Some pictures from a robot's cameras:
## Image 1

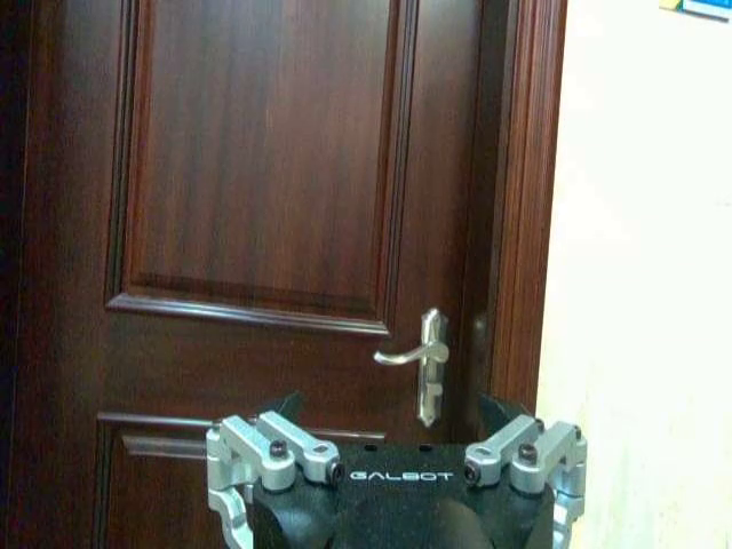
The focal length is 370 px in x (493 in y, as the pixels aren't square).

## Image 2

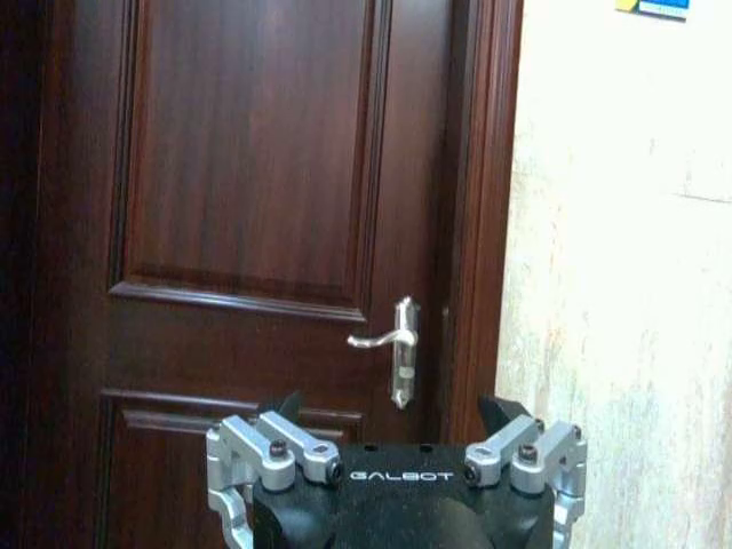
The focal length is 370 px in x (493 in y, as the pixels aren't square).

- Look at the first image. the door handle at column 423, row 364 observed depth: 58.6 centimetres
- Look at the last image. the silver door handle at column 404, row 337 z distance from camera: 61.4 centimetres
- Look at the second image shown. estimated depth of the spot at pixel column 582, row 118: 57.2 centimetres
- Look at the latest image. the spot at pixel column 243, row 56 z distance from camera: 62.5 centimetres
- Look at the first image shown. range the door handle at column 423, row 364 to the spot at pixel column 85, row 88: 58.4 centimetres
